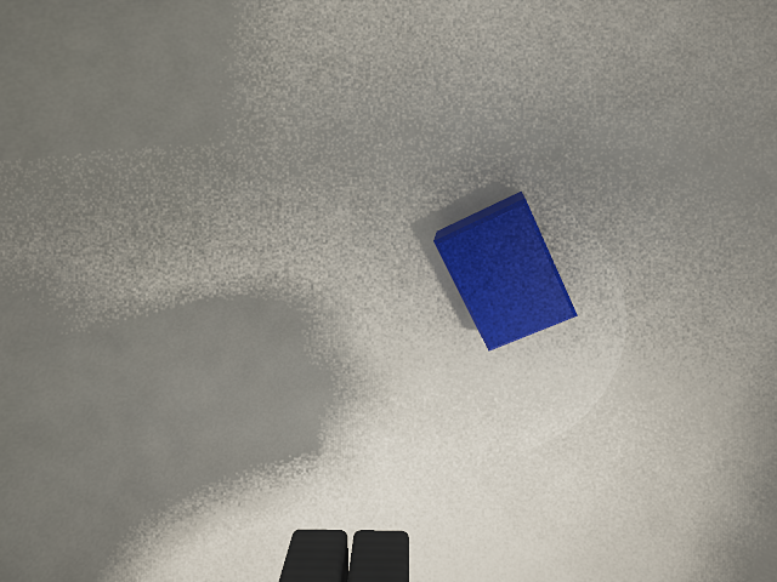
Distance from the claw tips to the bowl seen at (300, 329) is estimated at 0.060 m.
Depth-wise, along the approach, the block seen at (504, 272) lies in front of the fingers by 0.029 m.
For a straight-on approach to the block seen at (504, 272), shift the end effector 0.033 m right and 0.052 m up.
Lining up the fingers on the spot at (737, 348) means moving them 0.087 m right and 0.035 m up.
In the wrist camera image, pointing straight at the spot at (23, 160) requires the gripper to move up.
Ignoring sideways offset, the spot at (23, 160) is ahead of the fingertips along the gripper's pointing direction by 0.007 m.
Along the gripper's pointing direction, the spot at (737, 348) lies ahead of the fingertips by 0.027 m.
